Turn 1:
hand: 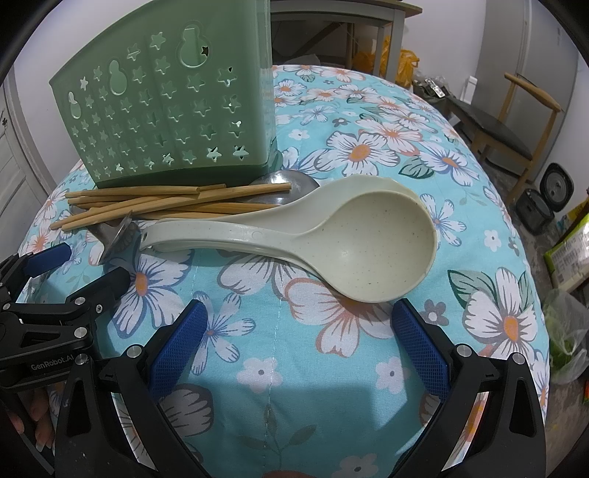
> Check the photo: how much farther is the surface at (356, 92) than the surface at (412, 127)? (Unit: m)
Roughly 0.068 meters.
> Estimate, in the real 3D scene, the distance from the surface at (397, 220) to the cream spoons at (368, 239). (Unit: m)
Roughly 0.015 meters.
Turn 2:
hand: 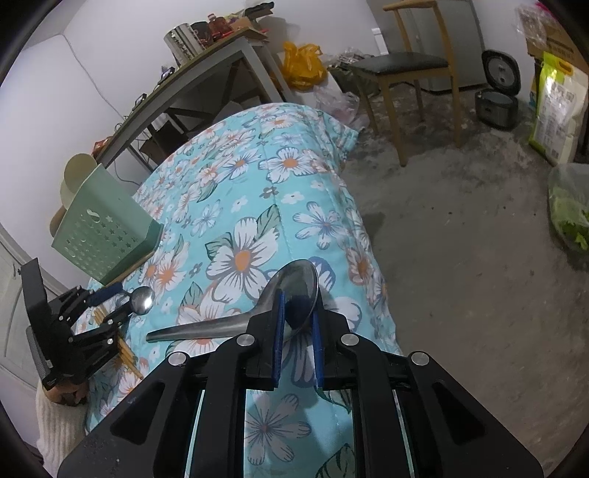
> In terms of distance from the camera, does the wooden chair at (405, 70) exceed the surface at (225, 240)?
Yes.
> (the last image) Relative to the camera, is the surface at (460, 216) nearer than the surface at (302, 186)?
No.
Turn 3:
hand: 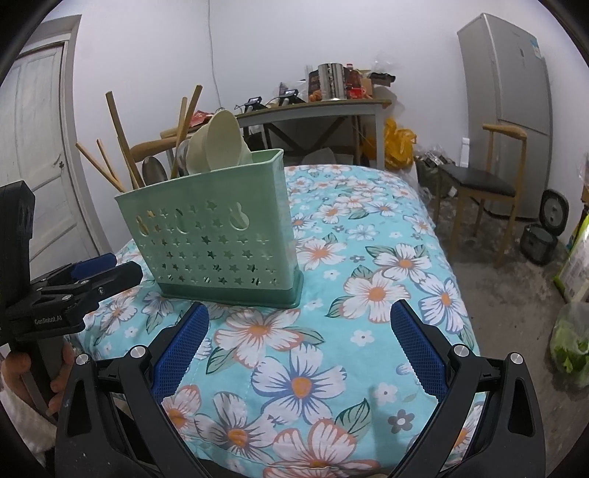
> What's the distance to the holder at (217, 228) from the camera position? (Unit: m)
Roughly 0.177 meters.
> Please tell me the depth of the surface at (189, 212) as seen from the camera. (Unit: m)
Roughly 0.172 meters.
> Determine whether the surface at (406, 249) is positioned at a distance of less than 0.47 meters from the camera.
Yes.
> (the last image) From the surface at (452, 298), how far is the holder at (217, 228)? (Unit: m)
Roughly 0.229 meters.
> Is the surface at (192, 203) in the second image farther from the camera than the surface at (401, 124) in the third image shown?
No.
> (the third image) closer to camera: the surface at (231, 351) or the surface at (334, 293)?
The surface at (231, 351).
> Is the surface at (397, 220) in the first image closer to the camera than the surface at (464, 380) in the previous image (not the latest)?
Yes.
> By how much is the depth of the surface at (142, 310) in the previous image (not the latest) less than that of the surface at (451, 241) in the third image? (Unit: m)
0.689 meters.
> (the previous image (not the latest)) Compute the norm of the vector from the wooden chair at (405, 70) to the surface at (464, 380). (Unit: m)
Roughly 0.950 meters.
